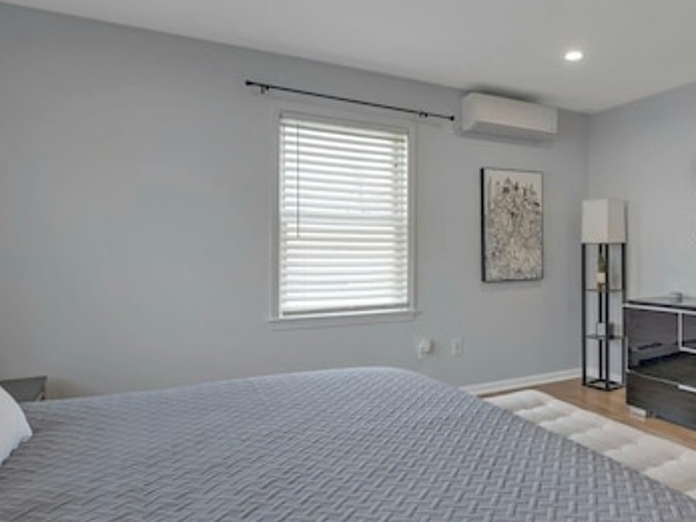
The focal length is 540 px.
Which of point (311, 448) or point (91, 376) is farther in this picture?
point (91, 376)

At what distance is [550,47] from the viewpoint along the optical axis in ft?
10.4

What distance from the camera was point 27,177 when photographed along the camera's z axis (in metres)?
3.24

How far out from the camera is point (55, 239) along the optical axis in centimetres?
328

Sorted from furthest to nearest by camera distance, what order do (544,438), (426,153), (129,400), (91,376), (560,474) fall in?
(426,153) → (91,376) → (129,400) → (544,438) → (560,474)

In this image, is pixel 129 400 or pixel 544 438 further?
pixel 129 400

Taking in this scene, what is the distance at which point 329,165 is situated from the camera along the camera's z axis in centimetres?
379

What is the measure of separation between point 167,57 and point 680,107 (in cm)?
365

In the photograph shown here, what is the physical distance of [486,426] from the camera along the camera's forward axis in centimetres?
162

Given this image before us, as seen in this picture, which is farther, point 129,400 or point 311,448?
point 129,400

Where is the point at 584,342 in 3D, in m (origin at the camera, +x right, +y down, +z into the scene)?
(2.03, 0.69, 4.27)

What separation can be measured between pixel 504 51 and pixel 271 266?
205 centimetres

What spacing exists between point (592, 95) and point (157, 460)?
13.3ft

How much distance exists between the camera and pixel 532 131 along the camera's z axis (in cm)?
418

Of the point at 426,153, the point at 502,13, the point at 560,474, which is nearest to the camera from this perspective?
the point at 560,474

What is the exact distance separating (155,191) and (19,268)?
780 mm

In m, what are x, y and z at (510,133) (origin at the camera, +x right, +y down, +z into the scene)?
(1.35, -1.05, 4.21)

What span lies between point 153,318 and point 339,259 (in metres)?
1.20

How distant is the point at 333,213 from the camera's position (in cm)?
381

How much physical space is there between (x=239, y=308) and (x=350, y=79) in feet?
5.70

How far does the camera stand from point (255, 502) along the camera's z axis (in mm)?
1218

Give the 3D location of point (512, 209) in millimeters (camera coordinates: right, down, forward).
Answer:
(1390, -427, 4273)

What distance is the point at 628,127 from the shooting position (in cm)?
422
